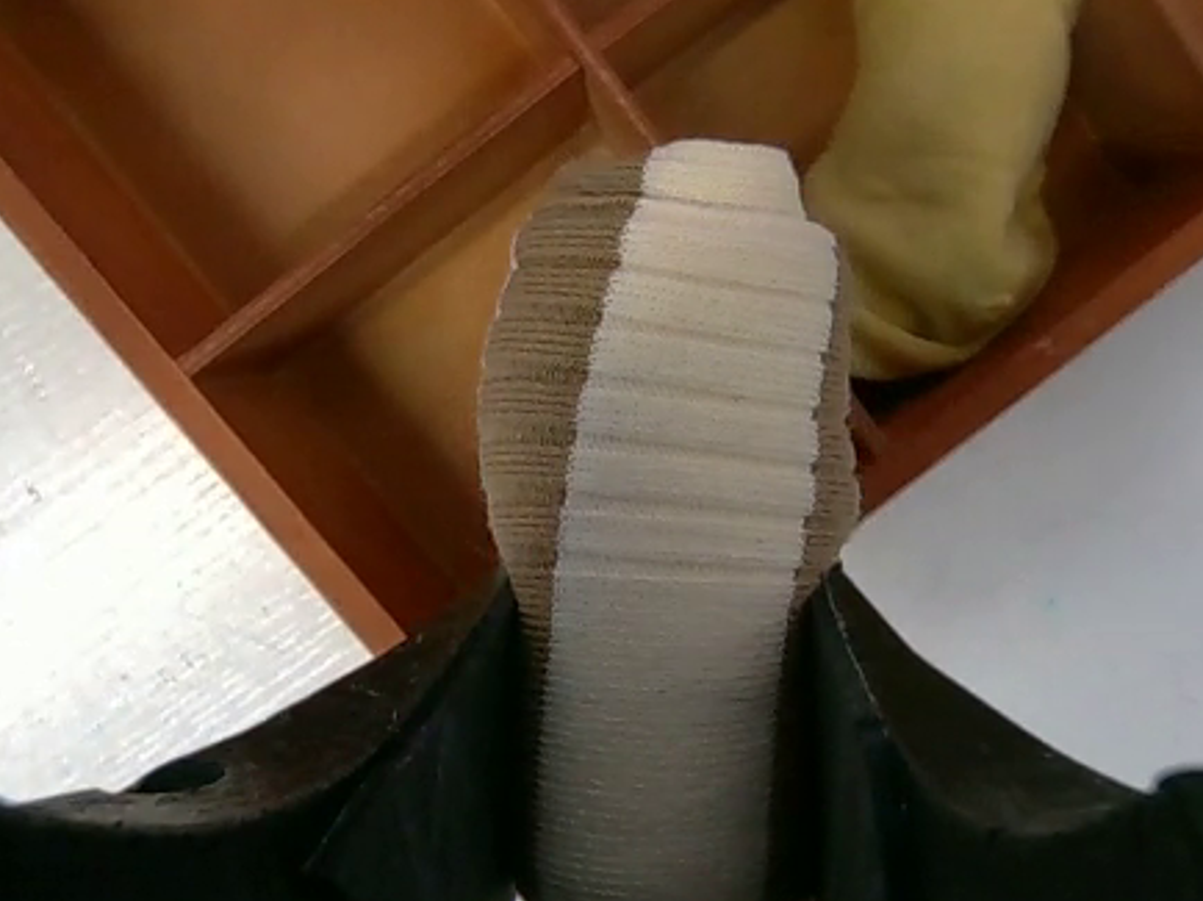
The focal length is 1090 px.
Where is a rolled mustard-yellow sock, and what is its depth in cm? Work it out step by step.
Position in the image: (952, 137)
Endpoints: (835, 128), (1047, 150)
Apparent size = √((1047 - 835)² + (150 - 128)²) = 213 px
Actual size ≈ 3.9 cm
Distance = focal length × actual size / apparent size = 1090 × 3.9 / 213 = 20.0 cm
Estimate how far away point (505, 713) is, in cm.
11.3
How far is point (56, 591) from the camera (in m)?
0.222
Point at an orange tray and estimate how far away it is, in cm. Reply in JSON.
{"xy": [78, 176], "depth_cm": 19.6}
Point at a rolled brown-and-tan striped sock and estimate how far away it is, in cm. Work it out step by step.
Position in the image: (672, 622)
Endpoints: (499, 557), (845, 535)
Apparent size = √((845 - 499)² + (557 - 535)²) = 347 px
Actual size ≈ 3.9 cm
Distance = focal length × actual size / apparent size = 1090 × 3.9 / 347 = 12.3 cm
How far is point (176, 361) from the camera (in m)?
0.177
